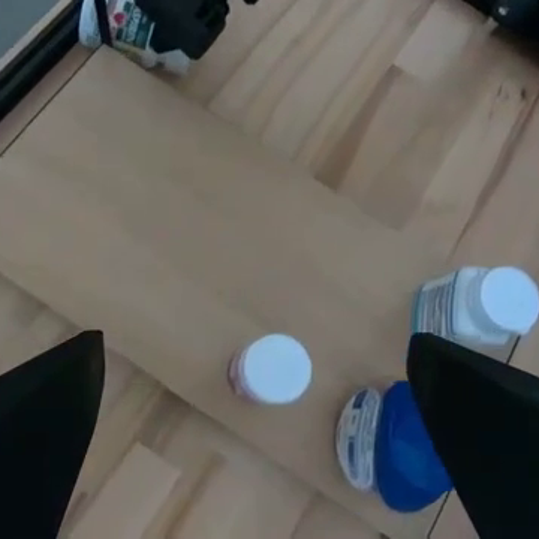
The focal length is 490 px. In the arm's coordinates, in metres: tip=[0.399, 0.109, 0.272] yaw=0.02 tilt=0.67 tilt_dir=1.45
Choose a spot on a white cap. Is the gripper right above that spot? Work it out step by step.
White cap: at (270, 369)
Going straight down, the gripper lands at: (198, 408)
Gap right in the picture ≈ 0.034 m
Gap up in the picture ≈ 0.017 m
Picture right, in the arm's axes = (cos(yaw), sin(yaw)) = (cos(0.02), sin(0.02)) = (1.000, 0.020)
Picture up, in the arm's axes = (-sin(yaw), cos(yaw)) = (-0.020, 1.000)
Move = gap right × picture right + gap up × picture up = 0.034 × (1.000, 0.020) + 0.017 × (-0.020, 1.000) = (0.034, 0.018) m
Goal = tip + move = (0.399, 0.109) + (0.034, 0.018) = (0.433, 0.127) m
Distance to move = √(0.034² + 0.018²) = 0.038 m
Lined up (within 0.02 m)? 0.038 ≥ 0.02, so no
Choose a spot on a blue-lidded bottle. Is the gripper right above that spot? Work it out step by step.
Blue-lidded bottle: at (391, 445)
Going straight down, the gripper lands at: (198, 408)
Gap right in the picture ≈ 0.098 m
Gap up in the picture ≈ -0.023 m
Picture right, in the arm's axes = (cos(yaw), sin(yaw)) = (cos(0.02), sin(0.02)) = (1.000, 0.020)
Picture up, in the arm's axes = (-sin(yaw), cos(yaw)) = (-0.020, 1.000)
Move = gap right × picture right + gap up × picture up = 0.098 × (1.000, 0.020) + (-0.023) × (-0.020, 1.000) = (0.098, -0.021) m
Goal = tip + move = (0.399, 0.109) + (0.098, -0.021) = (0.497, 0.088) m
Distance to move = √(0.098² + (-0.021)²) = 0.100 m
Lined up (within 0.02 m)? 0.100 ≥ 0.02, so no
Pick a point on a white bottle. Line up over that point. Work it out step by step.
White bottle: at (481, 304)
Going straight down, the gripper lands at: (198, 408)
Gap right in the picture ≈ 0.161 m
Gap up in the picture ≈ 0.056 m
Picture right, in the arm's axes = (cos(yaw), sin(yaw)) = (cos(0.02), sin(0.02)) = (1.000, 0.020)
Picture up, in the arm's axes = (-sin(yaw), cos(yaw)) = (-0.020, 1.000)
Move = gap right × picture right + gap up × picture up = 0.161 × (1.000, 0.020) + 0.056 × (-0.020, 1.000) = (0.160, 0.059) m
Goal = tip + move = (0.399, 0.109) + (0.160, 0.059) = (0.559, 0.168) m
Distance to move = √(0.160² + 0.059²) = 0.171 m
Lined up before moving (within 0.02 m)? 0.171 ≥ 0.02, so no
